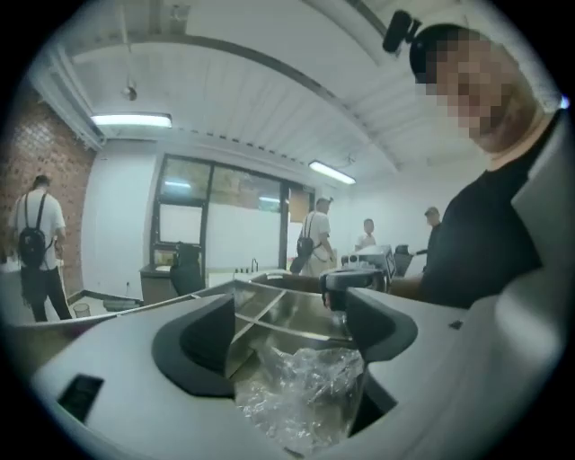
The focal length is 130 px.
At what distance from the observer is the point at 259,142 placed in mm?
2064

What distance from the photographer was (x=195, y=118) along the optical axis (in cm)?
135.6

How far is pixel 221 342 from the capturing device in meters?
0.061

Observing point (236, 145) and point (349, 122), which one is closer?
point (349, 122)

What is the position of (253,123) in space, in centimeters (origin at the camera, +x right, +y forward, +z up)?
(-51.0, 163.1, 151.5)

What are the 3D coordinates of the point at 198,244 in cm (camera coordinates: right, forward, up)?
(-154.8, 204.6, -27.3)

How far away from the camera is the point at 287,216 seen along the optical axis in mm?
2899

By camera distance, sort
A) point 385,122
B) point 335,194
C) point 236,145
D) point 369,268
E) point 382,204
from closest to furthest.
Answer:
point 369,268 → point 385,122 → point 236,145 → point 382,204 → point 335,194

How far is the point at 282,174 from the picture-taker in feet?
9.034

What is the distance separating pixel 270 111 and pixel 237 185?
1423 mm

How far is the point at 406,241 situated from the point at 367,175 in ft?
5.726

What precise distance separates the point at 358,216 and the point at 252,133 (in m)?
2.845

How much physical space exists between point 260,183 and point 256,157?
0.550 meters

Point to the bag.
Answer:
(305, 396)

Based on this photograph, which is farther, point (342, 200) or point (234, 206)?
point (342, 200)

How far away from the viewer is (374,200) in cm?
278.1

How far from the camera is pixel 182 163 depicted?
187.8 cm

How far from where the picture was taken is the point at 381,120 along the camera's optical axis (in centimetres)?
134.0
